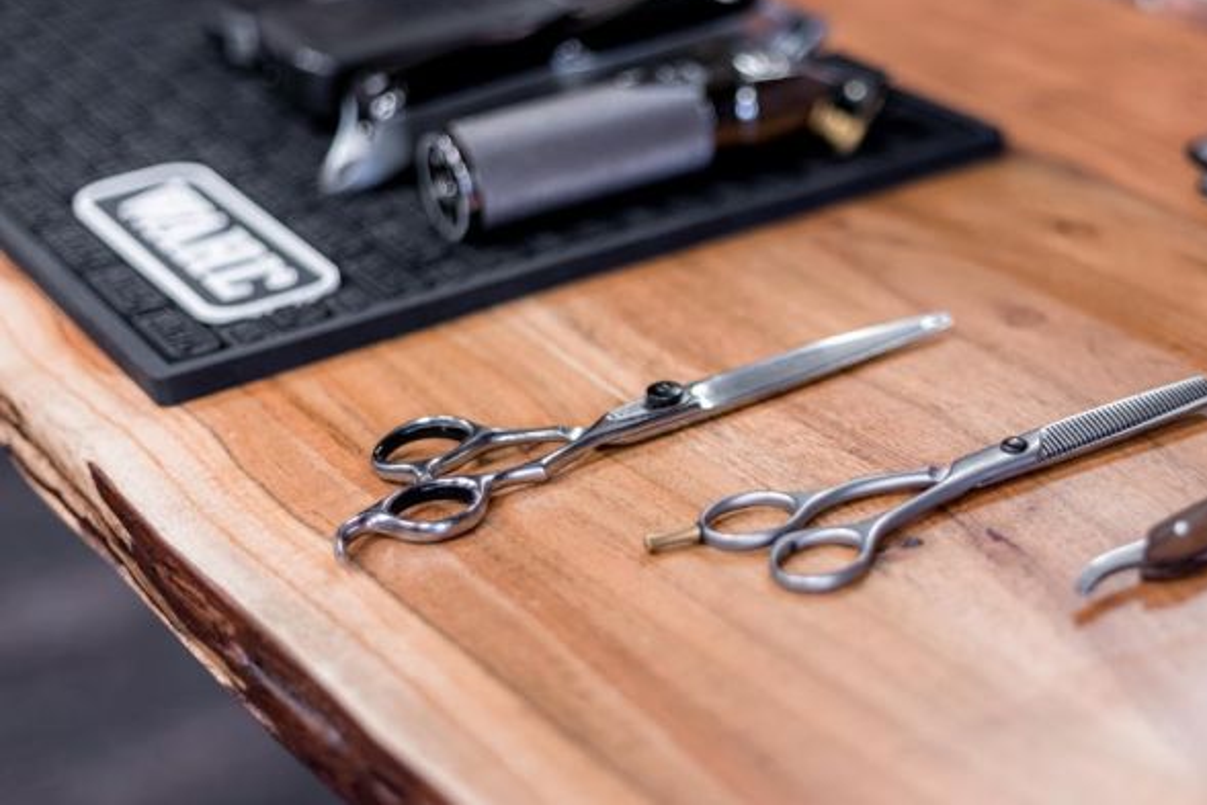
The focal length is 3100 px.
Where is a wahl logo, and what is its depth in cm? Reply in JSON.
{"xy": [203, 242], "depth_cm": 94.5}
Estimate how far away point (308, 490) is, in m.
0.833
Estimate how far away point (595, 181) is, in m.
0.966
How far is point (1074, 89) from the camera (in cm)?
108.7
